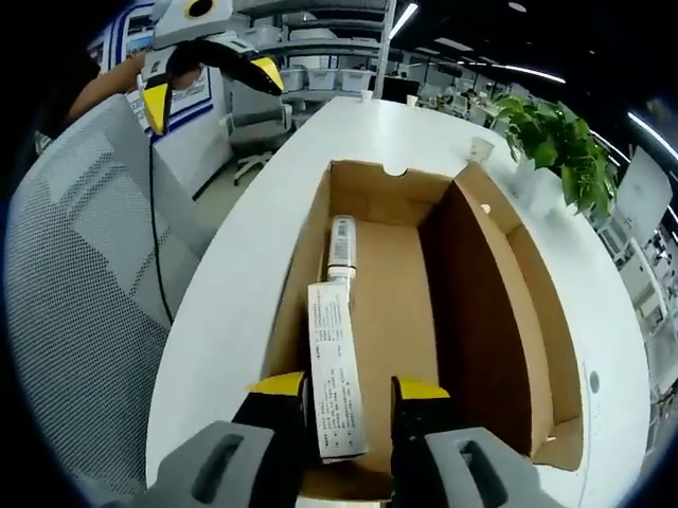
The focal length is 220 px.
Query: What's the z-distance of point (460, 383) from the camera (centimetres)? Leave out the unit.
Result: 16.1
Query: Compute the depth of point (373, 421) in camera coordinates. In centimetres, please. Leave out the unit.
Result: 15.3
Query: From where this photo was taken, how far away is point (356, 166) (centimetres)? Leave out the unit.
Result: 23.6
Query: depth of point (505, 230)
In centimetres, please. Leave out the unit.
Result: 29.2
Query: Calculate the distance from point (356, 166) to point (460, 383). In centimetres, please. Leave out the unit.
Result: 24.7
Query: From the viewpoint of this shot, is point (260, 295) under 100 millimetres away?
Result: no
